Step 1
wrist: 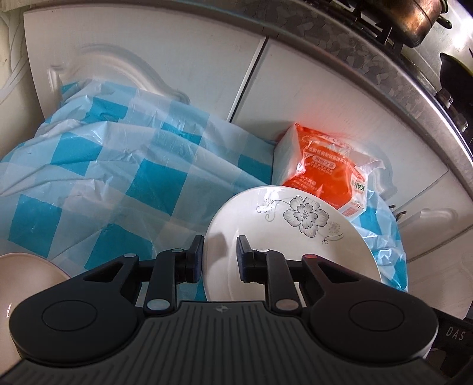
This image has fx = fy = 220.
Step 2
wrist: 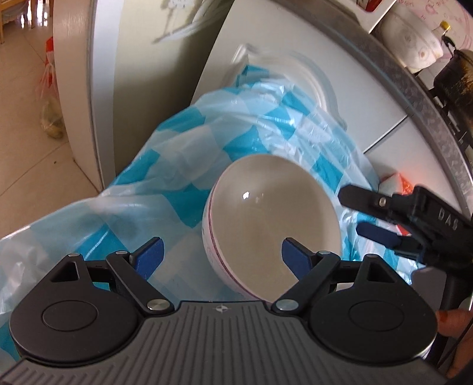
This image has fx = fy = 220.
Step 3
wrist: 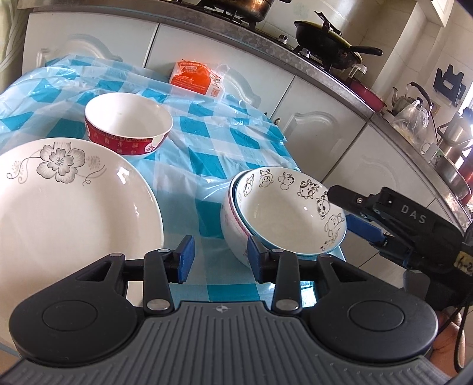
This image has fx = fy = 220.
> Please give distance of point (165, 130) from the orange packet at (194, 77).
Approximately 25.4 centimeters.
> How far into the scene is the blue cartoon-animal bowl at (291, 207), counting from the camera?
Approximately 24.3 centimeters.
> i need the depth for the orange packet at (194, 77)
Approximately 43.8 centimeters.
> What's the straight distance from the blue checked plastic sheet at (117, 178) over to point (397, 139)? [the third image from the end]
Approximately 37.8 centimeters.
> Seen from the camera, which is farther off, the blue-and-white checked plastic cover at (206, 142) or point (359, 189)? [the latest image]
Point (359, 189).
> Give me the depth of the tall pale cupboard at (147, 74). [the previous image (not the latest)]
Approximately 45.1 centimeters.
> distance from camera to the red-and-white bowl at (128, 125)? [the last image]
Approximately 27.1 centimeters.
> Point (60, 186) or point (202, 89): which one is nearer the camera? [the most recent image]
Point (60, 186).
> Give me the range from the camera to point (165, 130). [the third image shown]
Approximately 25.7 centimeters.
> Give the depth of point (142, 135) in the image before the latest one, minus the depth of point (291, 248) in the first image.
44.1 centimeters.
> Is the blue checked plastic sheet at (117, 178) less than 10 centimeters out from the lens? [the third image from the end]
No.
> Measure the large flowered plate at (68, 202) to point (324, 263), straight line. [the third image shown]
Approximately 19.6 centimeters.
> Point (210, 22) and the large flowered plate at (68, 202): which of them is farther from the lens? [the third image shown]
Point (210, 22).
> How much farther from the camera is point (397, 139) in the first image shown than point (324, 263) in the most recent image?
16.3 centimeters.
